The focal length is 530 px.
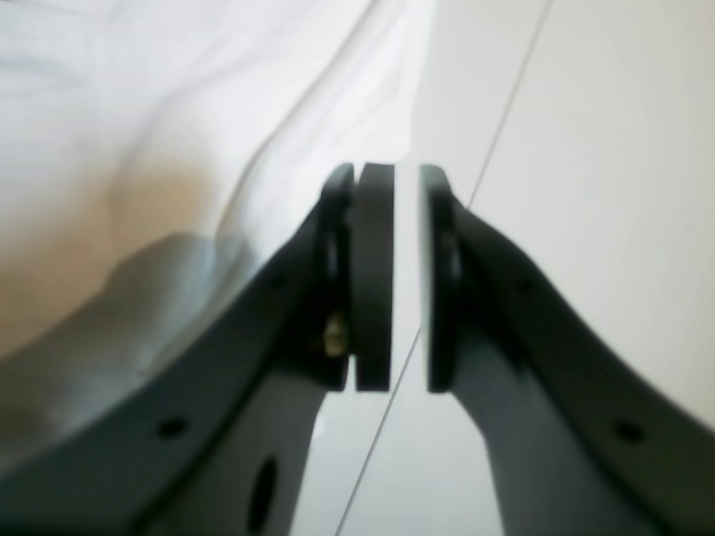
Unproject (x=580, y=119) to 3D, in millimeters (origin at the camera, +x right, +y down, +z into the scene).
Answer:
(129, -86, 292)

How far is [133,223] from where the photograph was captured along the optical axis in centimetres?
19.4

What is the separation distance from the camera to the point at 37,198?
0.594 ft

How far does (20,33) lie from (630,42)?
31.3cm

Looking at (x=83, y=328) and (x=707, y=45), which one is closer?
(x=83, y=328)

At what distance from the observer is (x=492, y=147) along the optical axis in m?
0.27

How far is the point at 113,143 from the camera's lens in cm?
19.0

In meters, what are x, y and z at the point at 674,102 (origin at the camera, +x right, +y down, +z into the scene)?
(0.211, -0.110, 0.329)

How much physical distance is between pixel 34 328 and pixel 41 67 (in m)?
0.09

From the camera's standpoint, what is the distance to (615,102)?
0.998 feet

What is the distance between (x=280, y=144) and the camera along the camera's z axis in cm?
21.6

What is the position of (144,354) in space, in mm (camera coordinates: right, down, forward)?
(-76, 31, 198)

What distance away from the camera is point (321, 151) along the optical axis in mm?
225

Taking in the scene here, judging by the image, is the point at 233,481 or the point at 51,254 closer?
the point at 233,481

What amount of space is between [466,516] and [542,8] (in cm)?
27.4

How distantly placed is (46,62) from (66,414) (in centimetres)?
11.7

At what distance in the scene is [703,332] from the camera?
0.36m

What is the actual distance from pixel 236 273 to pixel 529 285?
151 mm

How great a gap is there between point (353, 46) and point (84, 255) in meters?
0.14

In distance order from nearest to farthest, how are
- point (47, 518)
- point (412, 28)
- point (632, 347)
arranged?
point (47, 518)
point (412, 28)
point (632, 347)

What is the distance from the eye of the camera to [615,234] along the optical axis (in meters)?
0.31

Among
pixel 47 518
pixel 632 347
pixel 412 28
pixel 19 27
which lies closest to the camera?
pixel 47 518

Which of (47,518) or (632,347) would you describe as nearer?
(47,518)
